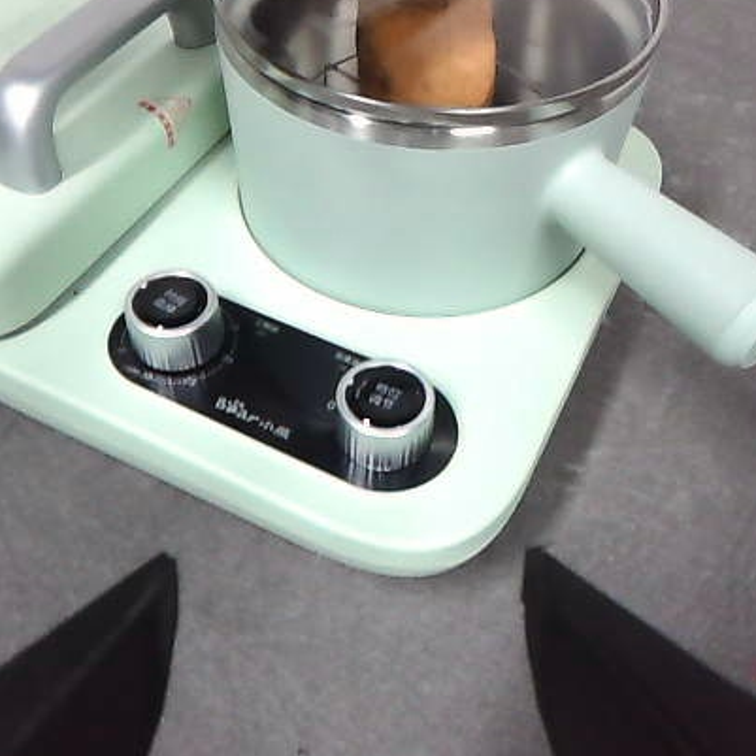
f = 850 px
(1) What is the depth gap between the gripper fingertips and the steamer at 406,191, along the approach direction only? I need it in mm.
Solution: Still 179 millimeters.
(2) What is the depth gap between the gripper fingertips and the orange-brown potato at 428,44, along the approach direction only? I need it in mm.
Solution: Still 221 millimeters.
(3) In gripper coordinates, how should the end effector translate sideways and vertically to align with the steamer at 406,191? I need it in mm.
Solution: Shift 20 millimeters right and 28 millimeters up.
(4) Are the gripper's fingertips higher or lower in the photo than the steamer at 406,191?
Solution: In the photo, the gripper's fingertips appear lower than the steamer at 406,191.
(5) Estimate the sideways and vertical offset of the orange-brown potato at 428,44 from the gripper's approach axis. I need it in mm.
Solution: It's 29 millimeters right and 73 millimeters up.
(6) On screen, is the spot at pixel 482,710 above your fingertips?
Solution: No.
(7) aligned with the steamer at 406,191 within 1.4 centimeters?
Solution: no
